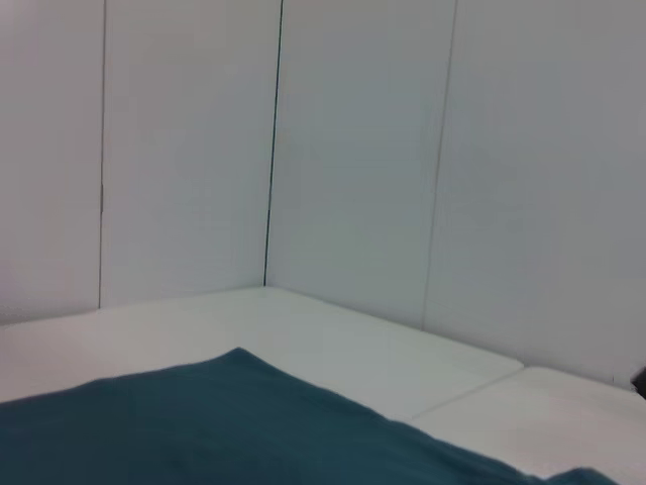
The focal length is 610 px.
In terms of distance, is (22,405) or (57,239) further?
(57,239)

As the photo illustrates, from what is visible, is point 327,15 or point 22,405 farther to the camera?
point 327,15

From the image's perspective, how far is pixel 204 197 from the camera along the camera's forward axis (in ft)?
3.753

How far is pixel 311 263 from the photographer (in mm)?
1216

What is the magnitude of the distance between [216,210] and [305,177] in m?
0.188

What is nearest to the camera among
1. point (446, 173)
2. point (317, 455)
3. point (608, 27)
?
point (317, 455)

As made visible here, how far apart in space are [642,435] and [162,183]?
0.802 m

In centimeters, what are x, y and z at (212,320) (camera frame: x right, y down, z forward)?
(-16.8, 12.1, 99.7)

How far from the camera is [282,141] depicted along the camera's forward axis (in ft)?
4.116

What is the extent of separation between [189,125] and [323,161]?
10.26 inches

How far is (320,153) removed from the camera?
119.3cm

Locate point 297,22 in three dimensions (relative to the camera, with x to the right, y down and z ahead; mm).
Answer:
(-38, -441, 1223)

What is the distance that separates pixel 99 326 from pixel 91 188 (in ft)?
0.720

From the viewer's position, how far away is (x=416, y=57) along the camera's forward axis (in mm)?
1056

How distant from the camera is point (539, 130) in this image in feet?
3.018

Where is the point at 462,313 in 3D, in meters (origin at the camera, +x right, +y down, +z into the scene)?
(0.239, 0.111, 1.008)

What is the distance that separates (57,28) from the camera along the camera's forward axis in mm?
905

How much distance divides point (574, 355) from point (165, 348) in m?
0.580

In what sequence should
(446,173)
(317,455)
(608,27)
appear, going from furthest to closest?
1. (446,173)
2. (608,27)
3. (317,455)

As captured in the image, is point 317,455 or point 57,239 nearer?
point 317,455

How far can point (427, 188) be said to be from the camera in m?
1.045

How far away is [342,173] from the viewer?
116.1 cm

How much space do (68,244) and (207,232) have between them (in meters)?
0.271
